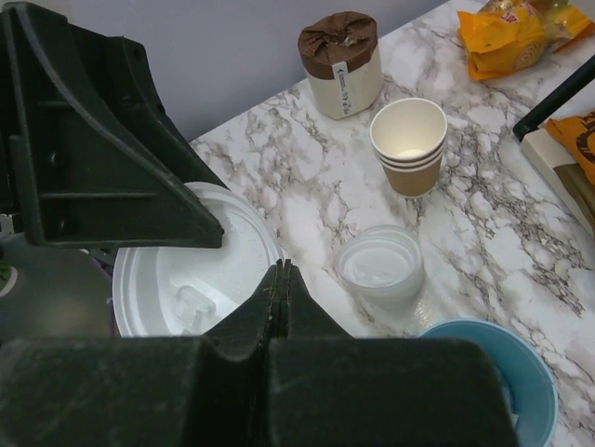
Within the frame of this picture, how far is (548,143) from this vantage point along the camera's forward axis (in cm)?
45.5

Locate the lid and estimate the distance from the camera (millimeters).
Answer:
(186,270), 181 millimeters

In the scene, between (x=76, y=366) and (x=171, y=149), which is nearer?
(x=76, y=366)

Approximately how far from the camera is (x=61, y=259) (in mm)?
669

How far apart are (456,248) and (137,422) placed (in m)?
0.48

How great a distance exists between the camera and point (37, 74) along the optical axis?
0.15m

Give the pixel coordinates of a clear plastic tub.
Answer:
[379,265]

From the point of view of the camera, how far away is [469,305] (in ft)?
1.41

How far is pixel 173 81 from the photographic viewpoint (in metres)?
0.64

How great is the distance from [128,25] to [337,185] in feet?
1.31

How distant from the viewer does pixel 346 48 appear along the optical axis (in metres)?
0.52

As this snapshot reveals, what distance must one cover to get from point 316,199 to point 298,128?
0.15m

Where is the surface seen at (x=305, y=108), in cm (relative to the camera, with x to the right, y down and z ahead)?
(1.0, -21.0, 65.5)

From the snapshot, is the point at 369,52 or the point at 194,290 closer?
the point at 194,290

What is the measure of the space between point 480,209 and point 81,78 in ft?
1.52

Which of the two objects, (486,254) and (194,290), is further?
(486,254)

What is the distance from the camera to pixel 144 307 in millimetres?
179

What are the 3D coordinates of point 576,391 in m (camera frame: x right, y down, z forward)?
(0.280, 0.167, 0.364)

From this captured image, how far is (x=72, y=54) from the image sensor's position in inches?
6.02
